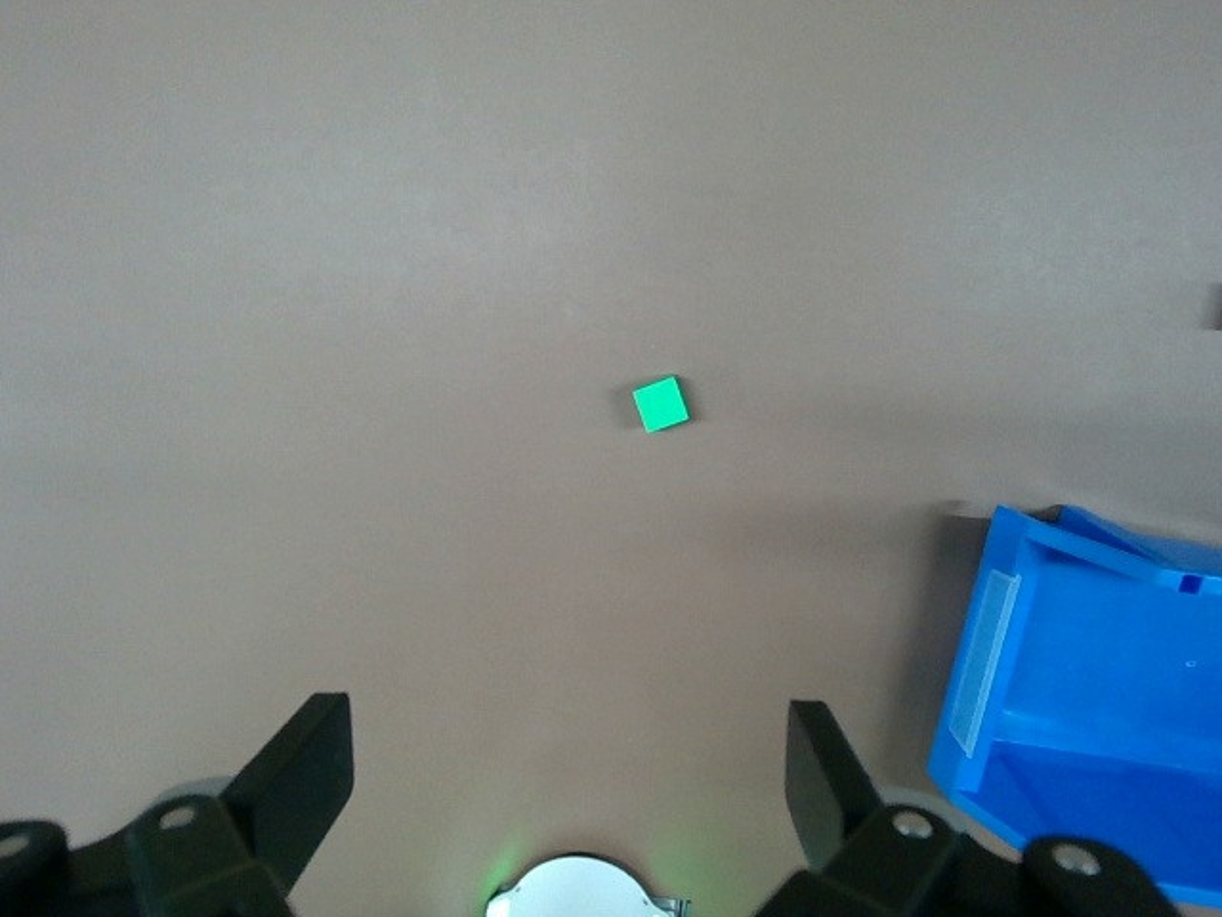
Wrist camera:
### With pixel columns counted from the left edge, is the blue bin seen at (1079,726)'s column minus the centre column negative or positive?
positive

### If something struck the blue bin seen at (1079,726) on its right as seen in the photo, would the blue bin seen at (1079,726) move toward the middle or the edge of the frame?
the middle

